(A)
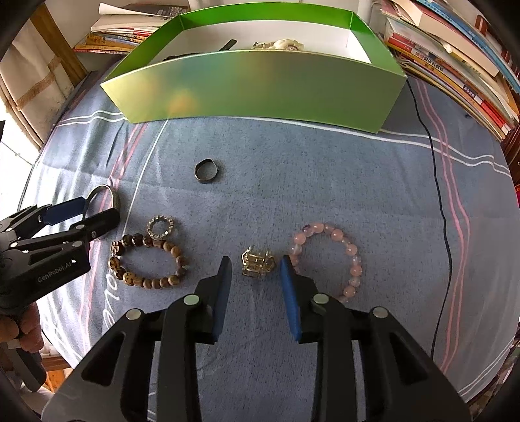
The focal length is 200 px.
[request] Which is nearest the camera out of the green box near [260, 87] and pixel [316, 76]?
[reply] pixel [316, 76]
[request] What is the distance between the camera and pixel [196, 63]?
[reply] around 11.5 cm
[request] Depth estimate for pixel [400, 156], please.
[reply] around 14.8 cm
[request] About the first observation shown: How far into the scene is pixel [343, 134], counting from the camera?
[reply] around 16.0 cm
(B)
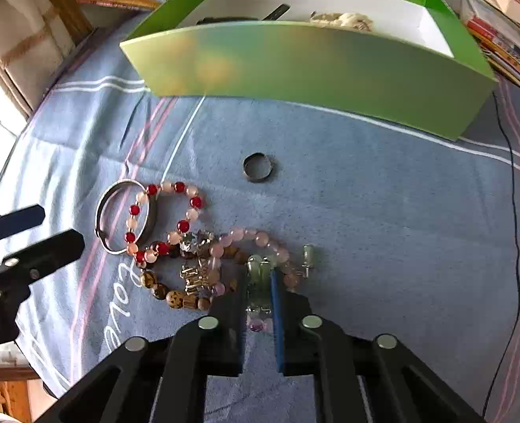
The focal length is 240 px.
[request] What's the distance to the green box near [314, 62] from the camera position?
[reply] around 13.1 cm
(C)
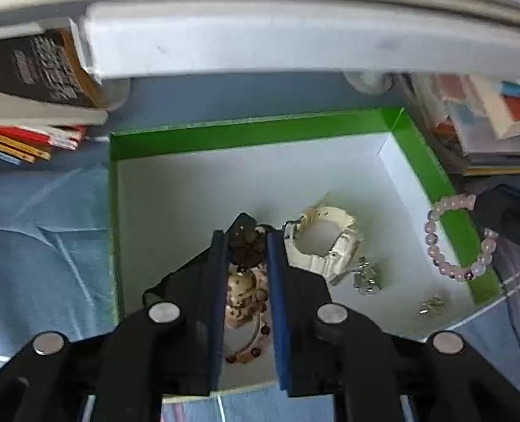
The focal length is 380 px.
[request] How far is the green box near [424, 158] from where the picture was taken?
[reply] around 32.6 cm
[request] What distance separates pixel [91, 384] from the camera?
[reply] around 6.8 cm
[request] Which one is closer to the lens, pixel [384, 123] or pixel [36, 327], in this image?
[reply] pixel [36, 327]
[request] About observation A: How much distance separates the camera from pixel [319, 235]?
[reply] around 13.5 cm
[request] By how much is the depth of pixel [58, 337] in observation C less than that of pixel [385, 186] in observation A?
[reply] 7.1 cm
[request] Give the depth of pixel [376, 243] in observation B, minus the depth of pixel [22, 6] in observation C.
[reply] 3.1 cm
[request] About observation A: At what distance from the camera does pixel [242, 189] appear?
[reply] around 15.1 cm
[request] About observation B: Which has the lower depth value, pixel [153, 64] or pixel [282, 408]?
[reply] pixel [282, 408]
